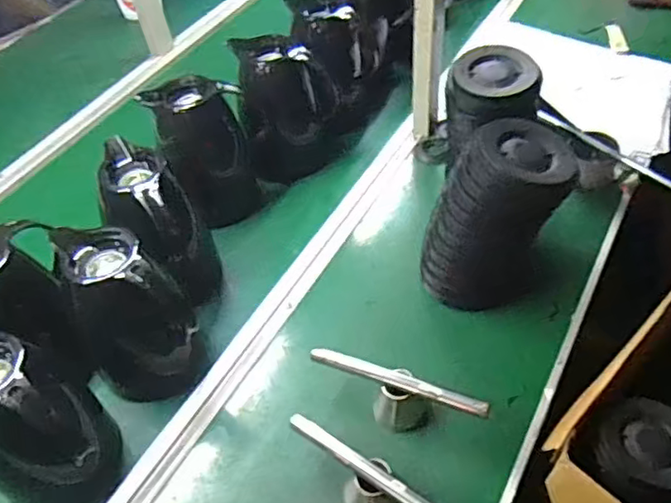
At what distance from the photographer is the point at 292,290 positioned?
0.848m

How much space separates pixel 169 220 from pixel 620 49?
0.907 metres

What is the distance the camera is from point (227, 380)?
764 mm

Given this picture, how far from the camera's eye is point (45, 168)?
1.080 metres

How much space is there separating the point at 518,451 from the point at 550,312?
18.8cm

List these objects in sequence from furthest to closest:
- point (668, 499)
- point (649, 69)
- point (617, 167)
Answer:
point (649, 69), point (617, 167), point (668, 499)

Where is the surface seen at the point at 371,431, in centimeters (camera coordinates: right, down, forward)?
(4.1, 20.3, 70.4)

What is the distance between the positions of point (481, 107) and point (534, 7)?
1.995 ft

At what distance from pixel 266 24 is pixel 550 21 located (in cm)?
63.0

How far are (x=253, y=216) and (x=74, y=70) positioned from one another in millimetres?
568

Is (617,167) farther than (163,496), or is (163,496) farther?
(617,167)

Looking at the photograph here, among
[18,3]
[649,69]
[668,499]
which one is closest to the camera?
[668,499]

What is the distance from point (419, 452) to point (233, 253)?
1.293ft

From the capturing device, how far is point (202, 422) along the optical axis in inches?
28.92

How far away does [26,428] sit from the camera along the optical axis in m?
0.567

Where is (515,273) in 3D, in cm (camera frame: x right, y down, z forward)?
(22.5, 2.7, 77.8)

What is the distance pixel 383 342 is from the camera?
2.589 feet

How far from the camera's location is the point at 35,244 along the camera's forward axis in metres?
0.701

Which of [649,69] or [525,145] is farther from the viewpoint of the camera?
[649,69]

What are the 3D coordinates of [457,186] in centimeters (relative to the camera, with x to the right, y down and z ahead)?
(14.0, -7.4, 71.1)

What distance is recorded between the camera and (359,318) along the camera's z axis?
0.811 metres

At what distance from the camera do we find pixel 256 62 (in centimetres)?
89.8
